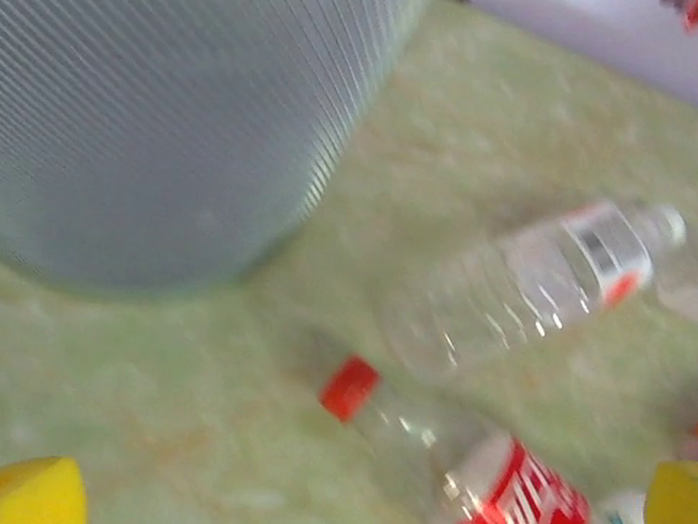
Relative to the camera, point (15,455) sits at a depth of 24.7 cm.
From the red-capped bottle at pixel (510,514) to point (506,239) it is 14.3 cm.
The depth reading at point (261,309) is 31.3 cm.
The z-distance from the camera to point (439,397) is 31.9 cm.
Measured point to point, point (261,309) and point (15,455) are 13.2 cm apart.
